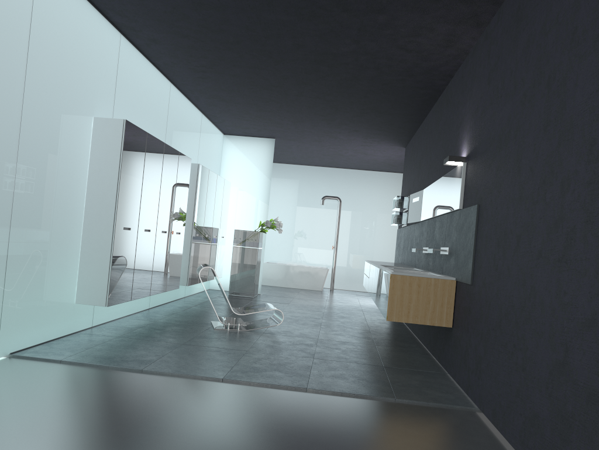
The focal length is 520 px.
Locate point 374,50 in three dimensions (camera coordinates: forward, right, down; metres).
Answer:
(6.47, 0.94, -2.31)

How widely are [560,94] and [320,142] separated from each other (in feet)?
30.4

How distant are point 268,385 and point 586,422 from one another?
108 inches

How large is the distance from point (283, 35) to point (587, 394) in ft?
16.8

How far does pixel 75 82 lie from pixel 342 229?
443 inches

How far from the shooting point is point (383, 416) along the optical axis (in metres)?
4.18

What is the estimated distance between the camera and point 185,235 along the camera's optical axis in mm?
9348

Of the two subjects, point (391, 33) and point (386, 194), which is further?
point (386, 194)

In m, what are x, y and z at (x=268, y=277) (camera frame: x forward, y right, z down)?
(15.13, -0.90, 1.20)

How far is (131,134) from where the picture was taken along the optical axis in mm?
6318

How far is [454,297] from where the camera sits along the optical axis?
582cm

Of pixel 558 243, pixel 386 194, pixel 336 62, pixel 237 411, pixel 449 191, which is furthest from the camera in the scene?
pixel 386 194

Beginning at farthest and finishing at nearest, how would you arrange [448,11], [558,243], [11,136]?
[448,11]
[11,136]
[558,243]

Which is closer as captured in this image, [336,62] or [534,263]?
[534,263]

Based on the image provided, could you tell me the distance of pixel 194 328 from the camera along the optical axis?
7.20 m

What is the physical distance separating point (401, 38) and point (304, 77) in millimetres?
2036

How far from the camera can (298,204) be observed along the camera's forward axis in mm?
16298

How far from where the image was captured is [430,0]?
5.08m

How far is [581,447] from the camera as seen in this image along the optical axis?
8.91 feet

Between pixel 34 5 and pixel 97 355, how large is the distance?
11.1ft

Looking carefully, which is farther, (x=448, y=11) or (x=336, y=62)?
(x=336, y=62)

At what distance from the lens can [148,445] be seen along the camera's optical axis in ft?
10.5

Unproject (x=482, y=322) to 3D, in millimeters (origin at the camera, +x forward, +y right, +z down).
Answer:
(4686, 1657, 778)
